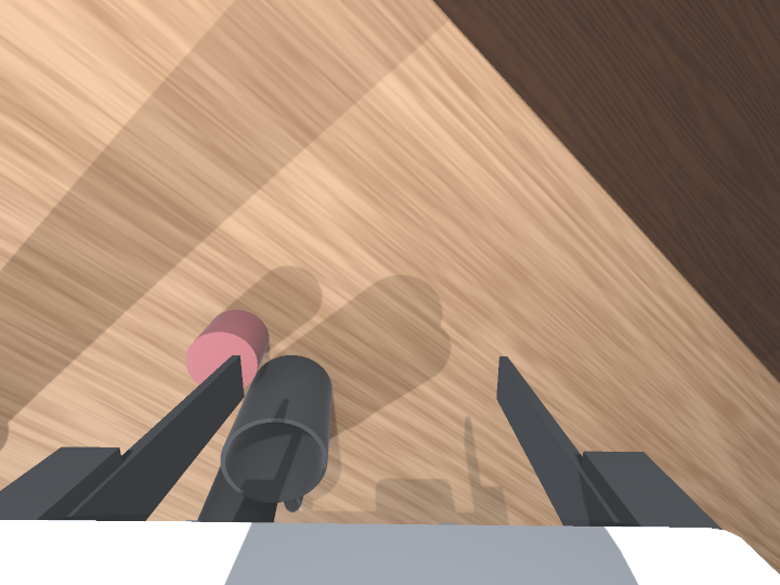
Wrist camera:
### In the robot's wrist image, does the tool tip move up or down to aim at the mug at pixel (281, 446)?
Go down.

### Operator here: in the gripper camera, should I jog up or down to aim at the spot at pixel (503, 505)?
Down in the wrist-cam view.

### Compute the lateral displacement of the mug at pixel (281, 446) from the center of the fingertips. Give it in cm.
Estimate: 8.2cm to the left.

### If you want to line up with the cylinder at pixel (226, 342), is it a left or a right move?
The cylinder at pixel (226, 342)? left.

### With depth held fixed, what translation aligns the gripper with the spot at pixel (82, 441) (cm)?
Slide 25.7cm to the left and 13.0cm down.

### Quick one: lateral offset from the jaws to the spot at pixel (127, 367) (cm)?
It's 20.7cm to the left.

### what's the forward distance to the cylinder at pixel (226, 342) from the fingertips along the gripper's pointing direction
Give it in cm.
Approx. 10.7cm.

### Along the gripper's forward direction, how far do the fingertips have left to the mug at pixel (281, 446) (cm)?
Estimated 12.9cm.

